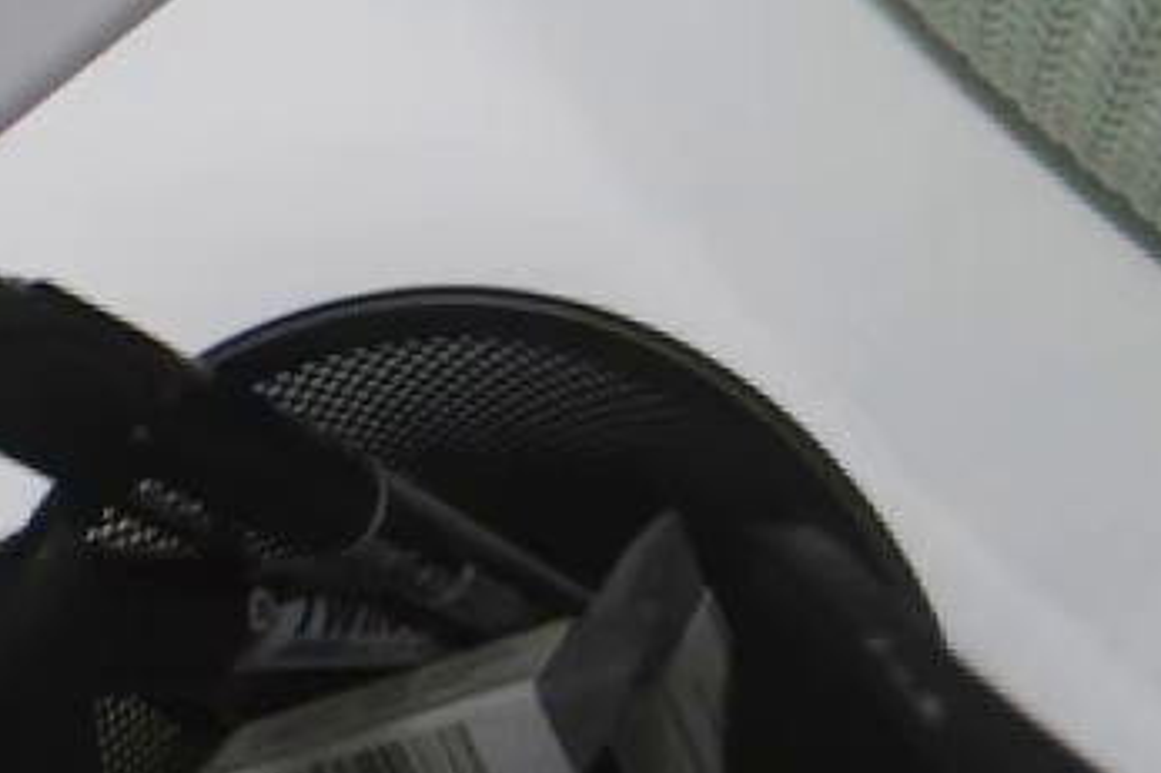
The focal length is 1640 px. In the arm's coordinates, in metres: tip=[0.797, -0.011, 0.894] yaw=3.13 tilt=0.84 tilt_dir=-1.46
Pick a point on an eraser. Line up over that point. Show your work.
Eraser: at (453, 734)
Going straight down, the gripper lands at: (433, 737)
Gap right in the image: about 0.001 m
Gap up in the image: about 0.000 m
Image right, in the arm's axes = (cos(yaw), sin(yaw)) = (cos(3.13), sin(3.13)) = (-1.000, 0.012)
Image up, in the arm's axes = (-sin(yaw), cos(yaw)) = (-0.012, -1.000)
Move = gap right * image right + gap up * image up = 0.001 * (-1.000, 0.012) + 0.000 * (-0.012, -1.000) = (-0.001, 0.000) m
Target = tip + move = (0.797, -0.011) + (-0.001, 0.000) = (0.796, -0.011) m
Distance to move = sqrt((-0.001)^2 + 0.000^2) = 0.001 m
Already lined up (within 0.02 m)? 0.001 < 0.02, so yes
